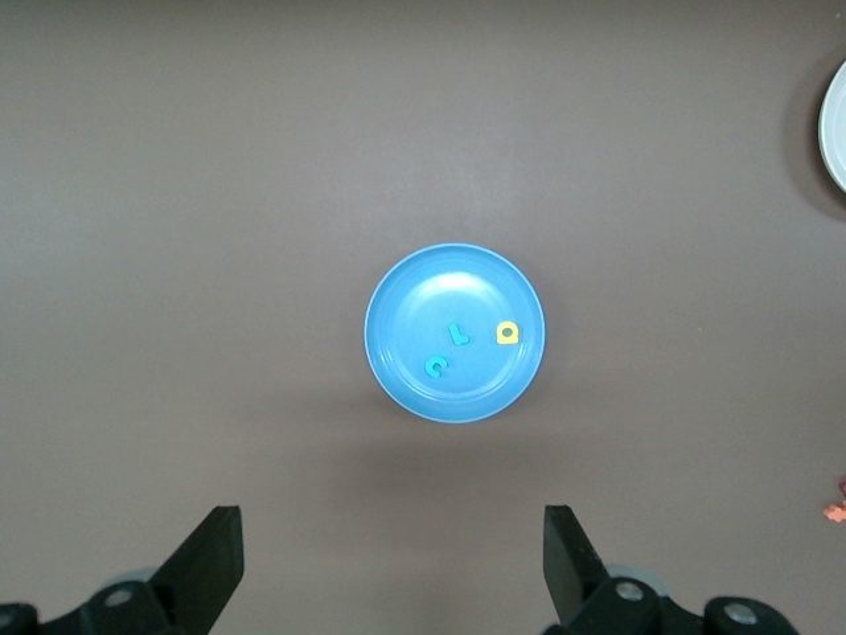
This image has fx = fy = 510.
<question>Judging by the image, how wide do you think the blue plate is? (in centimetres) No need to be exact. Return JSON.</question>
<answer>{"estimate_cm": 20}</answer>
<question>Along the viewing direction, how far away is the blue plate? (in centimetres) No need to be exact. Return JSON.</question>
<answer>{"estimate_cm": 57}</answer>
